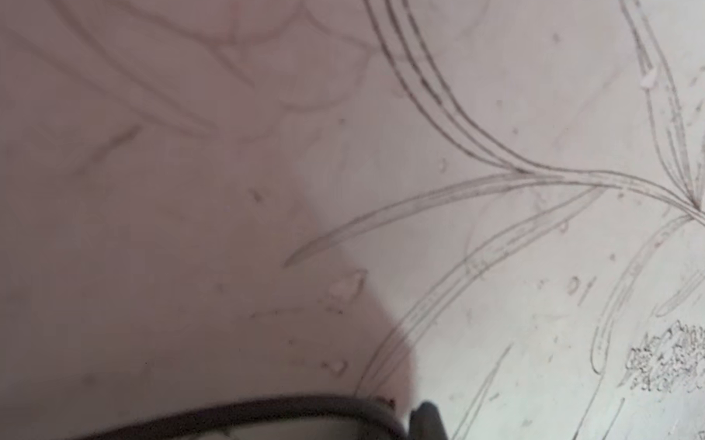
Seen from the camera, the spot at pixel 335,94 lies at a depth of 7 centimeters.
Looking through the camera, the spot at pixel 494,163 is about 9 centimeters away.
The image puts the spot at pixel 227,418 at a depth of 8 centimeters.
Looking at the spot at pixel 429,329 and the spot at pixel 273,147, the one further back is the spot at pixel 429,329.
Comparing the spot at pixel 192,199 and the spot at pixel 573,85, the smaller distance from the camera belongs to the spot at pixel 192,199.
